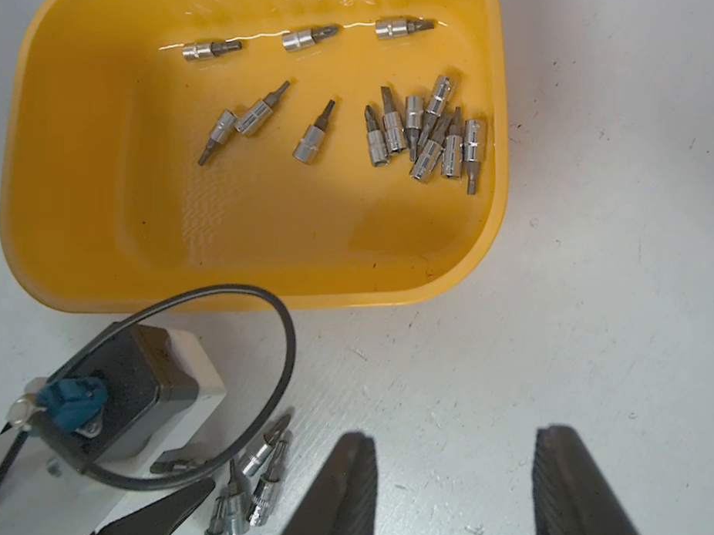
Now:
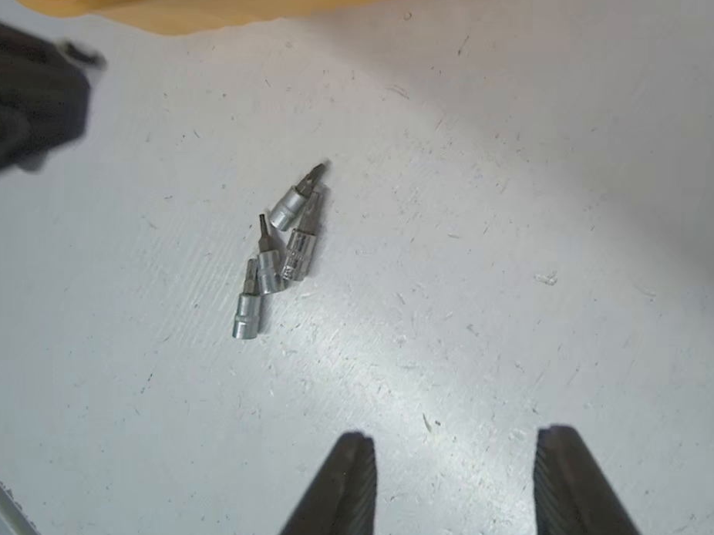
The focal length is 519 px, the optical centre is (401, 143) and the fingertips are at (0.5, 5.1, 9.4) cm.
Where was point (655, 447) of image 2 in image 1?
out of view
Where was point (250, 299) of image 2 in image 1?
out of view
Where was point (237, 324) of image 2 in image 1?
out of view
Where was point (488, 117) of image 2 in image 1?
[431, 384]
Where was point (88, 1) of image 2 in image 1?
[94, 309]
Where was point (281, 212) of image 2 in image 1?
[249, 460]
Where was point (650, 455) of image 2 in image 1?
out of view
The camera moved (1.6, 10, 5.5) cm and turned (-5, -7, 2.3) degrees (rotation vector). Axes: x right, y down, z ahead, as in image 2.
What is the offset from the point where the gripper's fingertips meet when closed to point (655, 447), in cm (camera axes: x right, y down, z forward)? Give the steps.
In image 1: out of view, so can't triangulate
Depth by eye: about 18.3 cm
Right of the camera: about 8.9 cm
Down from the camera: about 10.0 cm
From the fingertips = (right, down, depth) - fingertips = (8.9, 10.0, 18.3) - (0.5, 5.1, 9.4) = (8.4, 4.9, 8.9) cm
Would closing now pinch that exact spot? no
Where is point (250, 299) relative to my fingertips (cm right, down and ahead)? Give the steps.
In image 1: out of view, so can't triangulate
Depth by eye: about 22.6 cm
Right of the camera: about -6.6 cm
Down from the camera: about 6.3 cm
From the fingertips = (right, down, depth) - fingertips = (-6.6, 6.3, 22.6) - (0.5, 5.1, 9.4) = (-7.1, 1.2, 13.2) cm
Would closing now pinch that exact spot? no
